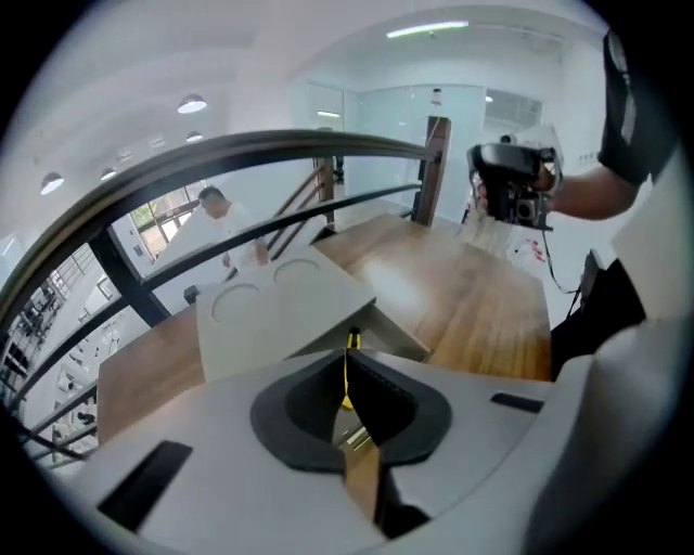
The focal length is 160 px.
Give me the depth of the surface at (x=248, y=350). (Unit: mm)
168 mm or so.

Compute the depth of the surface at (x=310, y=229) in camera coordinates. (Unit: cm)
Looks like 248.9 cm.

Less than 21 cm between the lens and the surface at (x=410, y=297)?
no

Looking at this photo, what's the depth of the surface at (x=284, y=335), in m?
The depth is 0.185 m.

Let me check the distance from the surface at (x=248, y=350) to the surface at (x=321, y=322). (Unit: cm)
They're about 9.6 cm apart.

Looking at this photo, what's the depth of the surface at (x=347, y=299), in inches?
I'd estimate 8.9 in.

